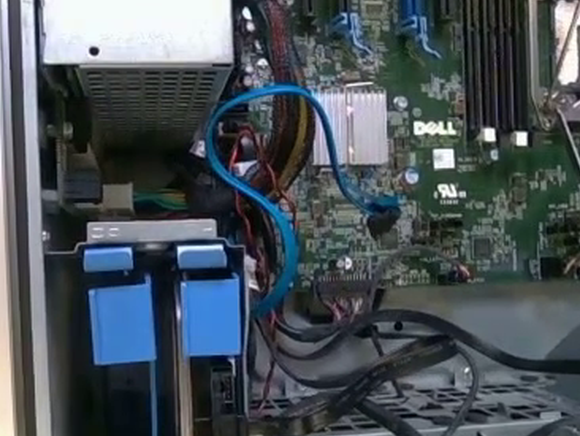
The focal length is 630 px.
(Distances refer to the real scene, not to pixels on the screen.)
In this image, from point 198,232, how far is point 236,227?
77mm

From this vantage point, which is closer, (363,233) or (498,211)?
(363,233)

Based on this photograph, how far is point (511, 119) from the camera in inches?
15.53

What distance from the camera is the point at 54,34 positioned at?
0.648 ft

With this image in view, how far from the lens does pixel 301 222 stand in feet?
1.186

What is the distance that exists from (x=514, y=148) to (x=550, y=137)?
0.025 meters

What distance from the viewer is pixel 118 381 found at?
12.97 inches

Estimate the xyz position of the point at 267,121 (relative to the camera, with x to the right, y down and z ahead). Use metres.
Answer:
(-0.014, -0.053, 0.357)

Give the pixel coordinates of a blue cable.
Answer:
[289, 244]

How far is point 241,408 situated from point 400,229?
0.187 metres

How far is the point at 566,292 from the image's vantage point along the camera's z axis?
16.28 inches

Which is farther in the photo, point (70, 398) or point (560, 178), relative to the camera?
point (560, 178)

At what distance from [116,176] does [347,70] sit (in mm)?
145

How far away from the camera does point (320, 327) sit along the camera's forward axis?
356mm

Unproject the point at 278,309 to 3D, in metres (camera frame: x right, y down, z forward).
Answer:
(-0.007, 0.052, 0.357)

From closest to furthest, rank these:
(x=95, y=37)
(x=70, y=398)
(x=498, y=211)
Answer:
(x=95, y=37) < (x=70, y=398) < (x=498, y=211)

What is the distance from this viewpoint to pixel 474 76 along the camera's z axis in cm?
39.2

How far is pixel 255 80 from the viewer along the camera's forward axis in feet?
1.122
